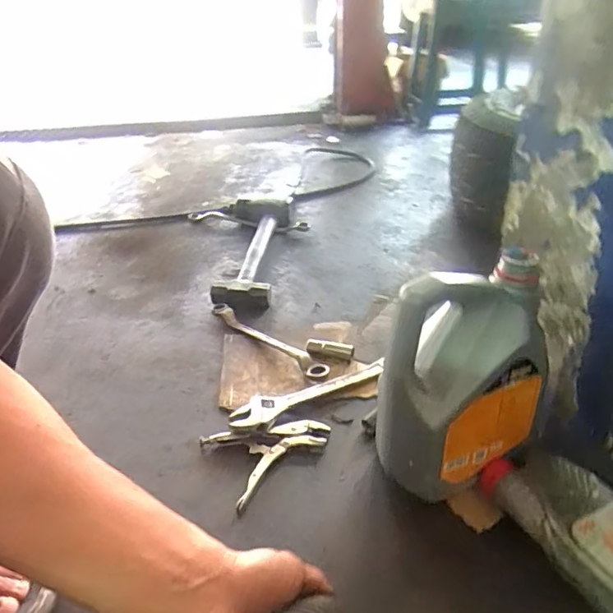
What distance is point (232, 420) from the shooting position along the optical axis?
762mm

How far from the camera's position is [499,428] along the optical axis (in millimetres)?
609

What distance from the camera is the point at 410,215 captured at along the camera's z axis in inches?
55.32

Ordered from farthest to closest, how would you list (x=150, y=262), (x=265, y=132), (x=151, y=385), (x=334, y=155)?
(x=265, y=132), (x=334, y=155), (x=150, y=262), (x=151, y=385)

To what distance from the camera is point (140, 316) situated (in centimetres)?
103.5

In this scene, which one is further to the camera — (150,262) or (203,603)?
(150,262)

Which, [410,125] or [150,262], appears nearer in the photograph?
[150,262]

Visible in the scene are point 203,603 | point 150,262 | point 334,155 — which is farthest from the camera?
point 334,155

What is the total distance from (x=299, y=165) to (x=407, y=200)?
0.495 m

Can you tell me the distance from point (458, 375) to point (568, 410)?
0.648 feet

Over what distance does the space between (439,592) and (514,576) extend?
0.082 metres

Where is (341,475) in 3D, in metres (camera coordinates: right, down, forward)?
(0.045, 0.219, 0.686)

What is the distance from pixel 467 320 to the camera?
1.838 ft

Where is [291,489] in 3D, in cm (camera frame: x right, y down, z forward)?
(-1.9, 23.0, 66.4)

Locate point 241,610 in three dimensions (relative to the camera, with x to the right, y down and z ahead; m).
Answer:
(-0.043, 0.199, 0.347)

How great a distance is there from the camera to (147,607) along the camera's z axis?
0.322 m

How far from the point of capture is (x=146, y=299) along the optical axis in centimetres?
108.1

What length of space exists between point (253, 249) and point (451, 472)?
70.6cm

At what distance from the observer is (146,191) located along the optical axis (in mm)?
1717

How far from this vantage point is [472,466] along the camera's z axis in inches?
24.58

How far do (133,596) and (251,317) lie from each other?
691 mm

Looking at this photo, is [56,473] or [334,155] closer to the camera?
[56,473]

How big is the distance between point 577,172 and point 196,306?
0.714 m
